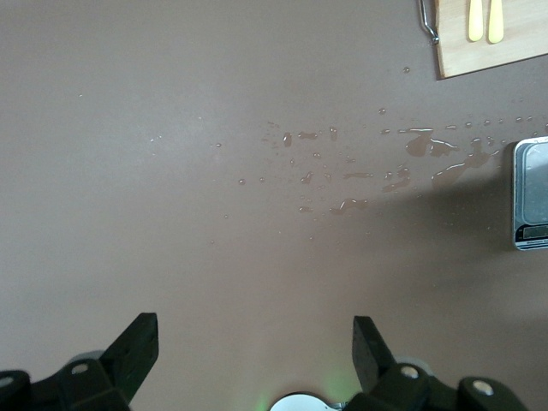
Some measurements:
**Question:** What's the depth to pixel (x=491, y=102)?
1: 346 millimetres 2: 208 millimetres 3: 577 millimetres
**Answer:** 3

**Question:** Where along the depth axis is pixel (x=520, y=392), counting from the camera?
1: 695 millimetres 2: 2440 millimetres 3: 371 millimetres 4: 1302 millimetres
**Answer:** 1

**Question:** Find how much deeper pixel (x=288, y=389) is than pixel (x=444, y=118) in this image.
1: 133 millimetres 2: 351 millimetres 3: 82 millimetres 4: 216 millimetres
**Answer:** 1

